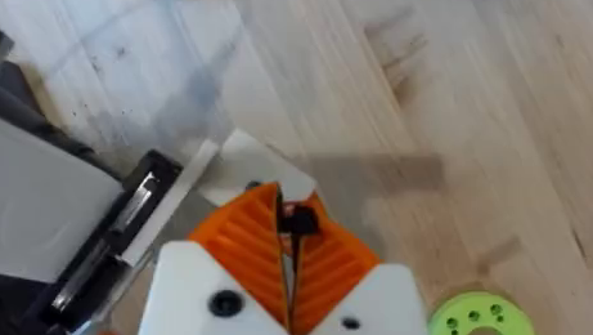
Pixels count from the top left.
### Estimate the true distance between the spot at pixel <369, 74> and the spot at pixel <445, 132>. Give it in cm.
8.3 cm

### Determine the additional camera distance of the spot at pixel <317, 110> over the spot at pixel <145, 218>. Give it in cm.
19.3 cm

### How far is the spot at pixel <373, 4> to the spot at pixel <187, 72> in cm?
17.2 cm

